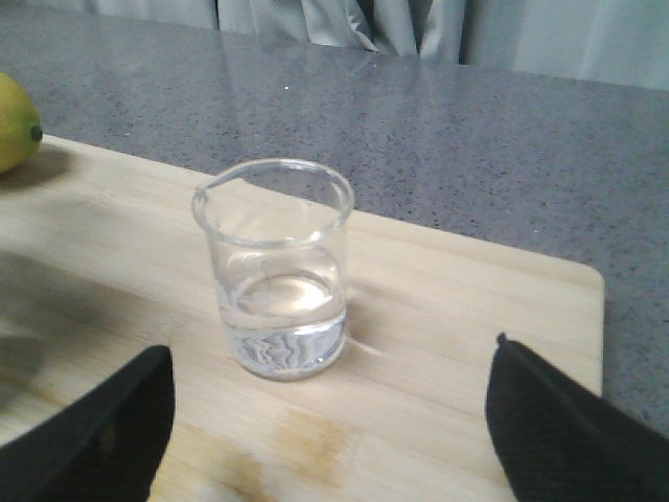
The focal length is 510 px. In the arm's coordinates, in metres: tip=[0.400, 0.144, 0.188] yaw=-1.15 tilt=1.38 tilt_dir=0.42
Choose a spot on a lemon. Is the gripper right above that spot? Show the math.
Lemon: pixel (19, 117)
Where the gripper would land: (345, 500)
Offset right in the image ~ -0.161 m
Offset up in the image ~ 0.179 m
Image right, in the arm's axes = (cos(yaw), sin(yaw)) = (cos(-1.15), sin(-1.15)) = (0.408, -0.913)
Image up, in the arm's axes = (-sin(yaw), cos(yaw)) = (0.913, 0.408)
Move = offset right * image right + offset up * image up = -0.161 * (0.408, -0.913) + 0.179 * (0.913, 0.408) = (0.098, 0.220) m
New position = tip + move = (0.400, 0.144) + (0.098, 0.220) = (0.498, 0.364) m
Length of the move = sqrt(0.098**2 + 0.220**2) = 0.241 m
Lined up (within 0.02 m)? 0.241 >= 0.02, so no
